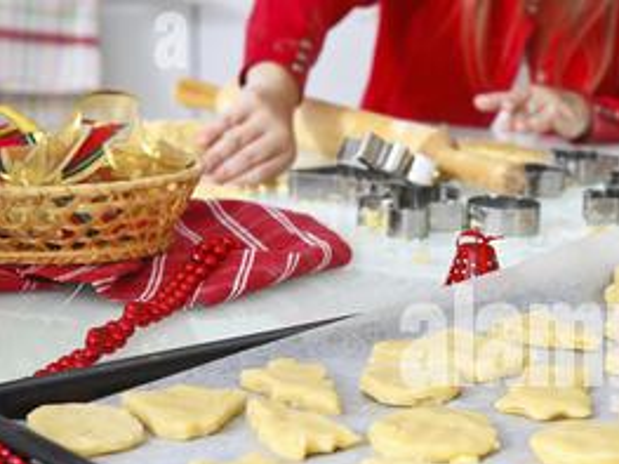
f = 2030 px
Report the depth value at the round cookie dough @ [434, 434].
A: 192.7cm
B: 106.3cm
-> B
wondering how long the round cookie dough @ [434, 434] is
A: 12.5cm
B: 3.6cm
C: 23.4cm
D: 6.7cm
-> D
